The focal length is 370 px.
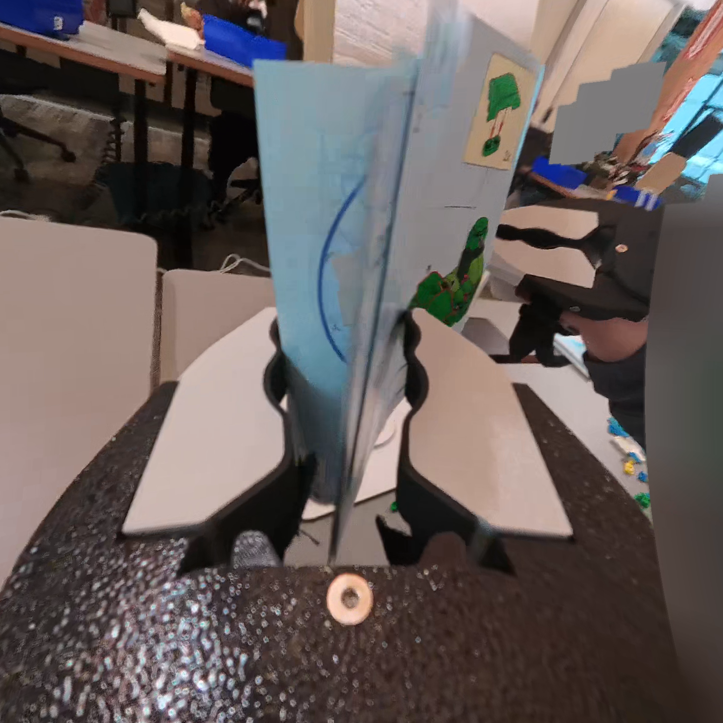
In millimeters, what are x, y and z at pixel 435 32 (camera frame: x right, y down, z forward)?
(21, -93, 100)

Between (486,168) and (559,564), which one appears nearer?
(559,564)

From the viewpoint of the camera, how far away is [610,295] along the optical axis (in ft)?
0.78

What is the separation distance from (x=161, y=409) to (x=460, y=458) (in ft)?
0.21

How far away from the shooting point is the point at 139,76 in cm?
108.3

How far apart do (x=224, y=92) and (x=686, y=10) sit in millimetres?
5493

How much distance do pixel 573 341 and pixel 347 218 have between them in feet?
2.26

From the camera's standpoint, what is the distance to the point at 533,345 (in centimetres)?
30.0

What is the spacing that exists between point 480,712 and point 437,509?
3.0cm

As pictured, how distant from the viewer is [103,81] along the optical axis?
107.6 cm

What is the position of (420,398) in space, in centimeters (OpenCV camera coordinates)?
(1.4, 0.8, 9.2)

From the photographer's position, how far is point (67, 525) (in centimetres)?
6.1

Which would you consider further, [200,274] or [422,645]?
[200,274]

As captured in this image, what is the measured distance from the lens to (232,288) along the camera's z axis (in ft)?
1.58

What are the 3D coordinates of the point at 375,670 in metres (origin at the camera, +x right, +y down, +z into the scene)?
(0.002, 0.035, 0.046)

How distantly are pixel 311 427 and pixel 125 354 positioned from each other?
0.25 metres

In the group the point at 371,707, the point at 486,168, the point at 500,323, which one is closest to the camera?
the point at 371,707

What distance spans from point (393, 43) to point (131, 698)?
0.13m

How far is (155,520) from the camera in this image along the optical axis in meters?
0.06

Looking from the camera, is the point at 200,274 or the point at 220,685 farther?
the point at 200,274

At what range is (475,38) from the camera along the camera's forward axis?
0.13 metres

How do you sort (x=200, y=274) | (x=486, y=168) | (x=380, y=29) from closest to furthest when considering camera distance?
(x=380, y=29)
(x=486, y=168)
(x=200, y=274)

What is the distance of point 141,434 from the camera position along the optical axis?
7.7cm
